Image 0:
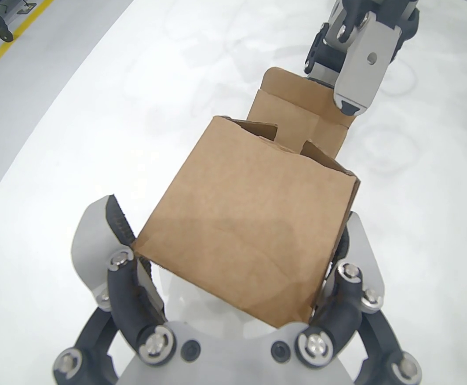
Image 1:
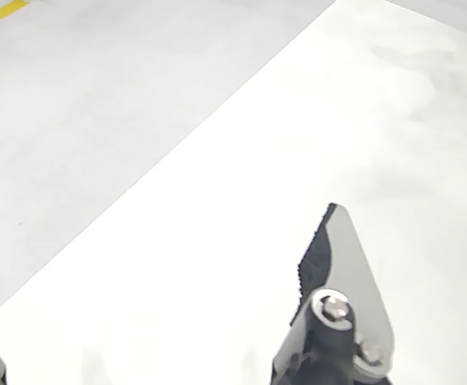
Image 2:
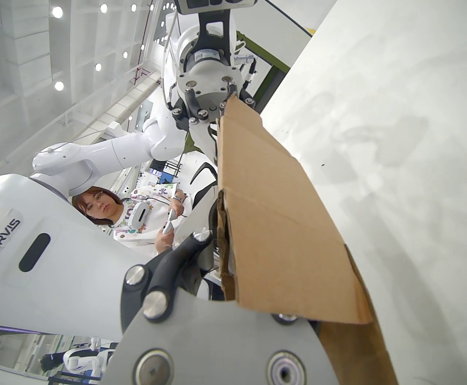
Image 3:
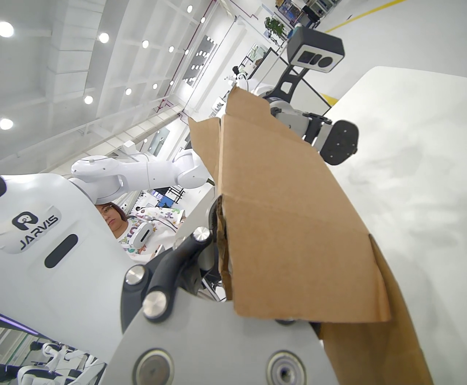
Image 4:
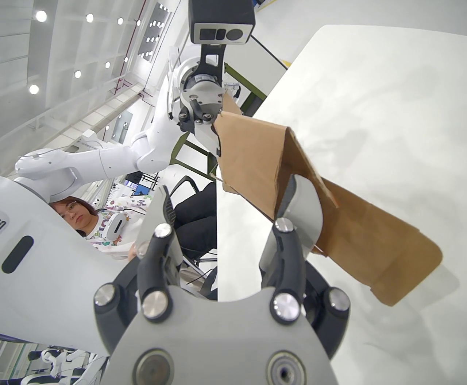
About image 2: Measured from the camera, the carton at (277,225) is 7.7 cm away.
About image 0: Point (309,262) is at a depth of 8.9 cm.
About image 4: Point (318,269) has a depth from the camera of 23.5 cm.
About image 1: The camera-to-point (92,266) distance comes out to 30.9 cm.
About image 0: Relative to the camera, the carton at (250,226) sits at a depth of 9.3 cm.
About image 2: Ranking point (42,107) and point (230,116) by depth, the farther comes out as point (42,107).
